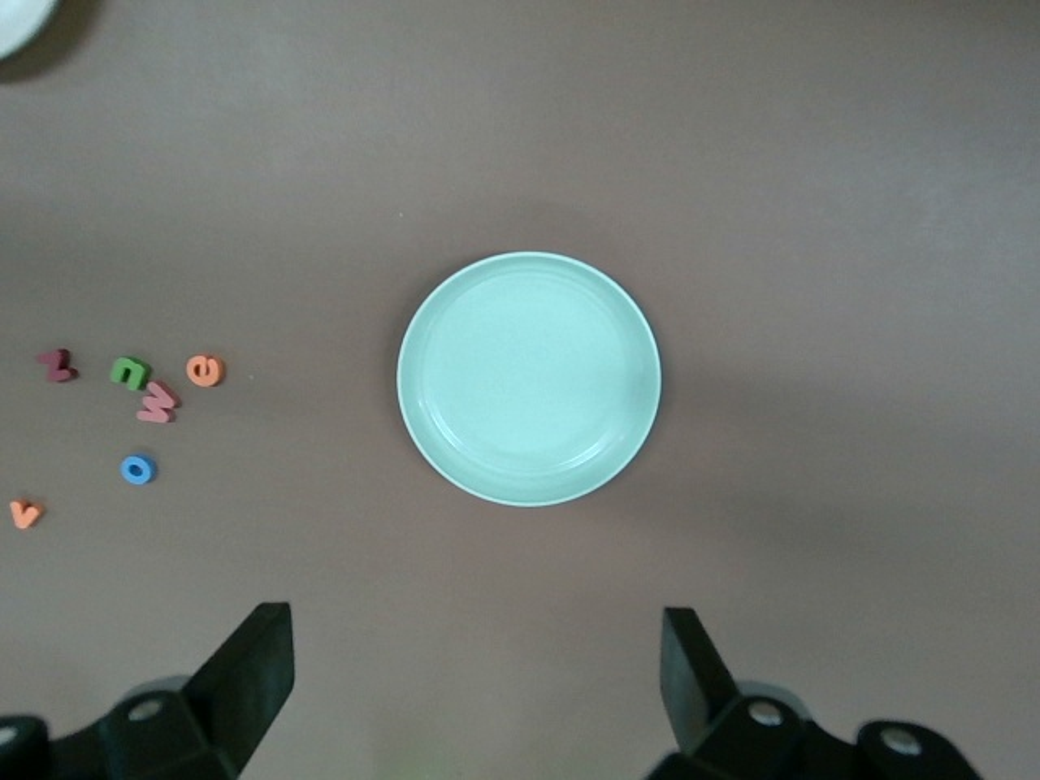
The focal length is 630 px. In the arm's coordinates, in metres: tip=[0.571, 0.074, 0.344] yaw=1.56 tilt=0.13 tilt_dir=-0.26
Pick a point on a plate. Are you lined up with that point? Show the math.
Plate: at (528, 364)
Spot straight below the gripper: (519, 365)
Offset right in the picture ≈ 0.007 m
Offset up in the picture ≈ 0.000 m
Picture right, in the arm's axes = (cos(yaw), sin(yaw)) = (cos(1.56), sin(1.56)) = (0.011, 1.000)
Picture up, in the arm's axes = (-sin(yaw), cos(yaw)) = (-1.000, 0.011)
Move = offset right × picture right + offset up × picture up = 0.007 × (0.011, 1.000) + 0.000 × (-1.000, 0.011) = (0.000, 0.007) m
New position = tip + move = (0.571, 0.074) + (0.000, 0.007) = (0.571, 0.081) m
Distance to move = √(0.000² + 0.007²) = 0.007 m
Lined up (within 0.02 m)? 0.007 < 0.02, so yes
